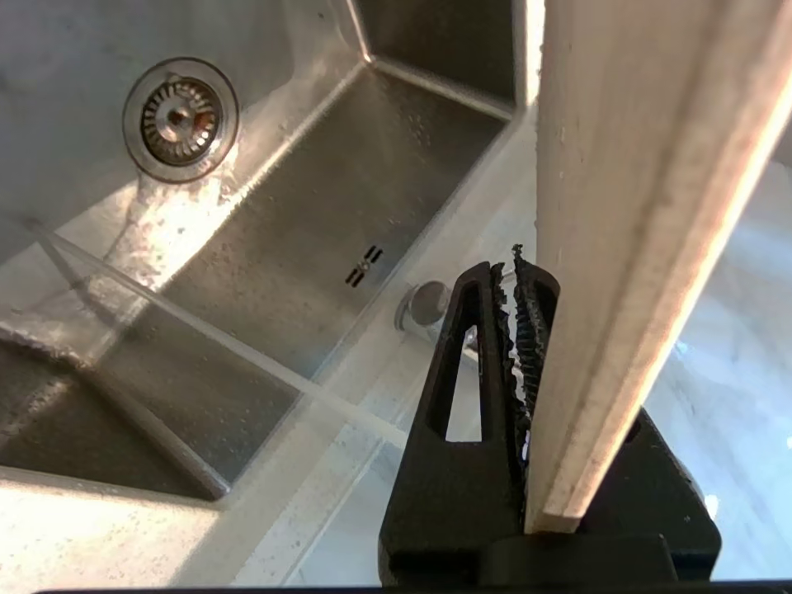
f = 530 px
Q: I'd like the distance from the camera to the drain at (182, 110). Roughly is fine.
A: 49 cm
Q: need width of the drain at (182, 110)
Roughly is fine.
A: 11 cm
